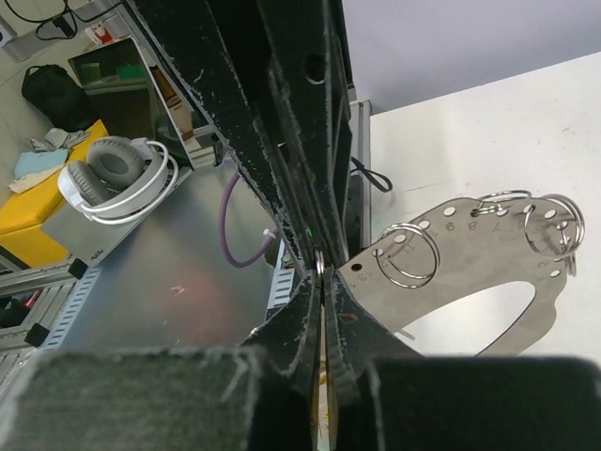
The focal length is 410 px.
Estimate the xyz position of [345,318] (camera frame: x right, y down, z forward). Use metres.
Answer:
(0.011, 0.022, 0.095)

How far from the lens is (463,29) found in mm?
634

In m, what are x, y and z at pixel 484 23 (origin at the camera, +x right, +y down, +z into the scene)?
(0.291, -0.321, 0.622)

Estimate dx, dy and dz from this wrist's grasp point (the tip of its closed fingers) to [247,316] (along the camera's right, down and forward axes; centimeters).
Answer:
(-7.2, 9.0, 34.3)

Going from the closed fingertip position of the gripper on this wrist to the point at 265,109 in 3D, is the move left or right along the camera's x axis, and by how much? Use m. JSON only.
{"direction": "left", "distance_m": 0.021}

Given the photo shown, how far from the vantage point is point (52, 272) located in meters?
0.714

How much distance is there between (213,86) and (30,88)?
9.947 ft

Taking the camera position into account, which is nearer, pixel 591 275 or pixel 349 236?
pixel 591 275

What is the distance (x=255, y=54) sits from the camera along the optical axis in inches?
5.24

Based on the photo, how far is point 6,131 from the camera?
2.479 meters

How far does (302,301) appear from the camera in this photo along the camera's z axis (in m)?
0.108

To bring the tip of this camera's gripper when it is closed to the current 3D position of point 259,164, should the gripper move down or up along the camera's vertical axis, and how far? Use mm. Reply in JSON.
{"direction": "up", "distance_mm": 41}

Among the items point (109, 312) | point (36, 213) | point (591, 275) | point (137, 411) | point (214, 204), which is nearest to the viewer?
point (137, 411)

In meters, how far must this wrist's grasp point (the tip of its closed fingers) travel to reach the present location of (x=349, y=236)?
0.357

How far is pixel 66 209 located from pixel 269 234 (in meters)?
0.546

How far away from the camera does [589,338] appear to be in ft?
1.038

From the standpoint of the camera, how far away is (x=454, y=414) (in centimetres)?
2.9

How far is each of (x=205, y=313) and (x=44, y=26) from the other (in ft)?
1.730

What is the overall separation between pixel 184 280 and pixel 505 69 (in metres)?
0.623

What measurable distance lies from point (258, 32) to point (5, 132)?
2936 millimetres

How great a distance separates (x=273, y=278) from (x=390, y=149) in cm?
26.0

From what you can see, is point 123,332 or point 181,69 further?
point 123,332

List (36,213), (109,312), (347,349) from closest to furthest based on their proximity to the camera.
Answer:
1. (347,349)
2. (109,312)
3. (36,213)

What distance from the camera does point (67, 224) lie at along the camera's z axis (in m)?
0.836

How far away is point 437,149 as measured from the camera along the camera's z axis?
558mm

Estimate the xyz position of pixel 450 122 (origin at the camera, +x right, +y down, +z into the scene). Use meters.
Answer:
(0.223, -0.153, 0.588)
